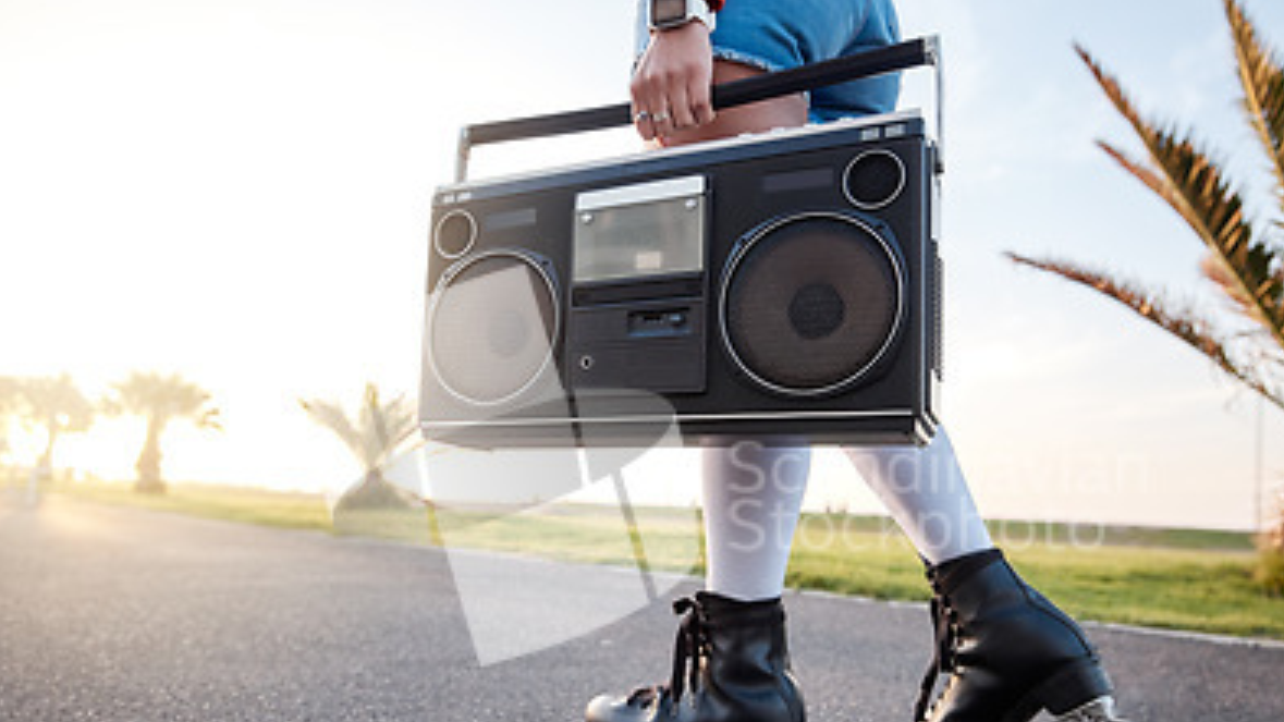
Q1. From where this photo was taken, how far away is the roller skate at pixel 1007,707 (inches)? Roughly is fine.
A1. 39 inches

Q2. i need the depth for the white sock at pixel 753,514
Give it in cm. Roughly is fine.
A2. 109 centimetres

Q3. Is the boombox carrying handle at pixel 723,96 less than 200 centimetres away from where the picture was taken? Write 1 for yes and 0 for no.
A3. 1

